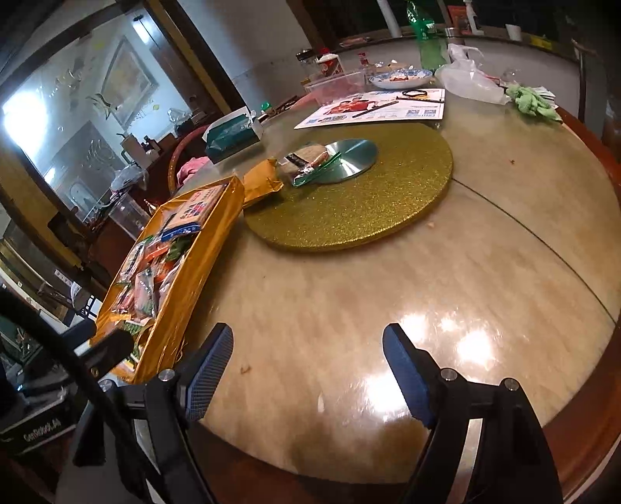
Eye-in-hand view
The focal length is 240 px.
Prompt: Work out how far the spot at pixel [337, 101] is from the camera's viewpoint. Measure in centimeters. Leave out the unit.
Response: 50.6

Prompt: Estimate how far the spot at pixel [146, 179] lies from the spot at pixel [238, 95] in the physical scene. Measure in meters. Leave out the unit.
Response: 0.974

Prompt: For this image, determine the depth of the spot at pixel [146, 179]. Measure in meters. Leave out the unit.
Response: 1.075

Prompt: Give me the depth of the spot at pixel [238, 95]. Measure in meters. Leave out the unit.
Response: 1.456

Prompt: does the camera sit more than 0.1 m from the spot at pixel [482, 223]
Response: yes

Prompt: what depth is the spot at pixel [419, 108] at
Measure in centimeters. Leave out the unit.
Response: 34.1

